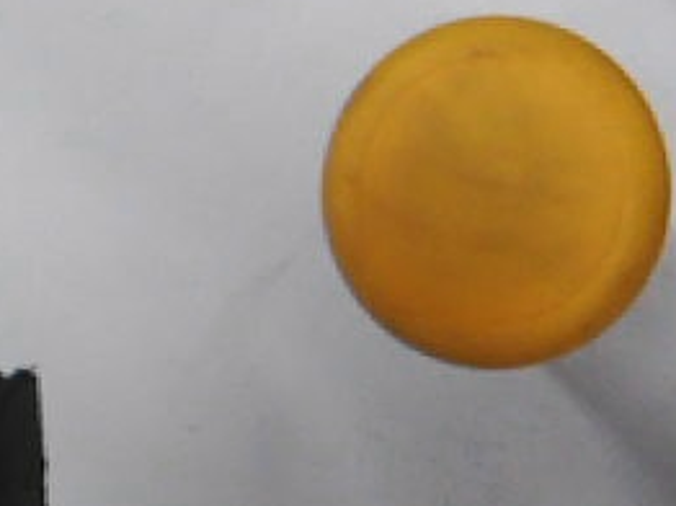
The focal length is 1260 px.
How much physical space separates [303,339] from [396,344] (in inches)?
0.61

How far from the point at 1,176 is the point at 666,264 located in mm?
113

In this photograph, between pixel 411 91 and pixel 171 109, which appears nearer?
pixel 411 91

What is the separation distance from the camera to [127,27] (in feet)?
0.715

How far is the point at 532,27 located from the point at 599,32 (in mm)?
73

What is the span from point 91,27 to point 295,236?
0.050m

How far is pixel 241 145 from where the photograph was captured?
215 mm

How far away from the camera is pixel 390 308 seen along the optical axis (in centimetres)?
13.6

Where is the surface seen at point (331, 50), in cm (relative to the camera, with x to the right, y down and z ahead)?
(-0.1, -3.4, 21.2)

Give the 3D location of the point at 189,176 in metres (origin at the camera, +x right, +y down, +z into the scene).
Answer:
(-0.025, -0.013, 0.216)

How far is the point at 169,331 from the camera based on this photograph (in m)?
0.217

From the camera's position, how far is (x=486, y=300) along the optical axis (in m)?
0.134

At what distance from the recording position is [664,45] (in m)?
0.202

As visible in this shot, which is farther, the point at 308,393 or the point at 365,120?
the point at 308,393

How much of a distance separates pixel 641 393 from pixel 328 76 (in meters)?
0.073

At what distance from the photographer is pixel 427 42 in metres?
0.137

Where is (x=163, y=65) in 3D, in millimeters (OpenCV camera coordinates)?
(-29, -32, 217)

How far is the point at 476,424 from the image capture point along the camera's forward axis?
0.682 ft

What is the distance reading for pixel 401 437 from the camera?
210 millimetres

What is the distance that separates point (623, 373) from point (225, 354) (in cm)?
6.6

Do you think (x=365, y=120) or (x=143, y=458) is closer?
(x=365, y=120)
